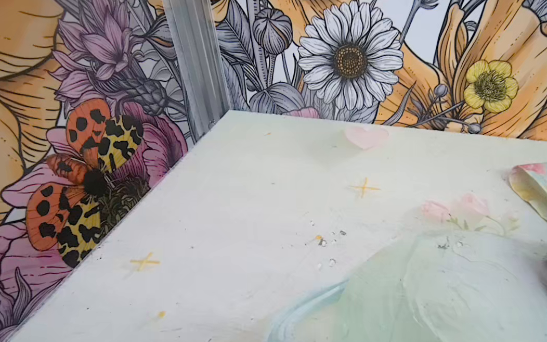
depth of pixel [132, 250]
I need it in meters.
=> That's 0.304 meters.
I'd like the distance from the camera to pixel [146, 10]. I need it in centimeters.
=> Looks like 42.4 centimeters.
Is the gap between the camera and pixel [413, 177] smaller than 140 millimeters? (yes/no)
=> No
